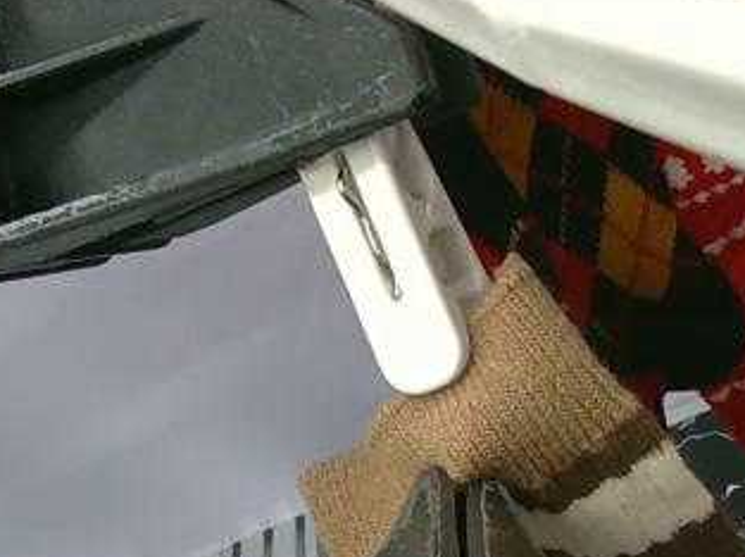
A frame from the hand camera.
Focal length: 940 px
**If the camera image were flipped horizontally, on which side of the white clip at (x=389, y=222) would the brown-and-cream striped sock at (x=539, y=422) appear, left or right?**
left

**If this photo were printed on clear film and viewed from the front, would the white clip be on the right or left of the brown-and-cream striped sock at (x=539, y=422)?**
left

